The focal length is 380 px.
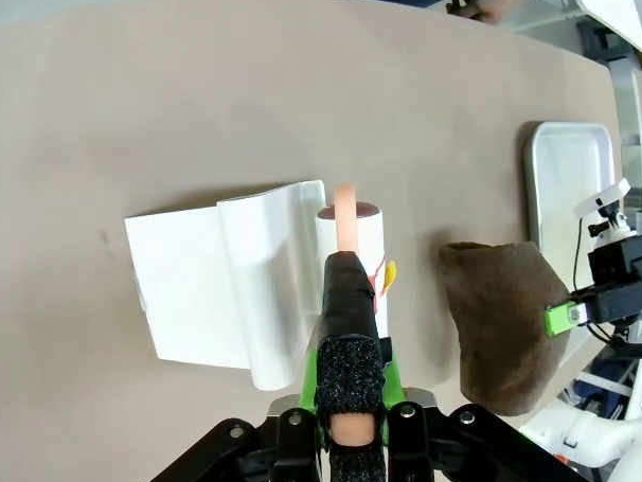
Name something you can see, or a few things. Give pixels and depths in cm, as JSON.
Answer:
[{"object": "stand", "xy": [206, 293], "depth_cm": 22.2}]

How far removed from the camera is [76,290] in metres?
0.23

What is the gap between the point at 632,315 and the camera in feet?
0.89

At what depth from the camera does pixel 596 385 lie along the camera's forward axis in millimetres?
1697

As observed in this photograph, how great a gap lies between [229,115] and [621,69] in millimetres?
3728

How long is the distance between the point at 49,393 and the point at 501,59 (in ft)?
1.86

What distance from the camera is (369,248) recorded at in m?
0.20

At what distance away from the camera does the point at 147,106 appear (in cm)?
23.5

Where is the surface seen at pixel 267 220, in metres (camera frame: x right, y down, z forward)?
(-0.027, -0.010, 0.191)

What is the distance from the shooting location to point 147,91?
0.23m

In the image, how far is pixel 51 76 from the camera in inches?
7.80

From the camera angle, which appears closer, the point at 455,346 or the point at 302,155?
the point at 302,155

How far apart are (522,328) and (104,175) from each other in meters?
0.35

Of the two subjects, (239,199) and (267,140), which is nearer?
(239,199)

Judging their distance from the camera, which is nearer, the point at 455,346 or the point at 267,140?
the point at 267,140

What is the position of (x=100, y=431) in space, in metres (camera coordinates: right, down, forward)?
(-0.170, 0.146, 0.237)

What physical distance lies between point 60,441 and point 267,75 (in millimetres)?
327

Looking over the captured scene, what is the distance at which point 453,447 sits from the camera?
0.09 m
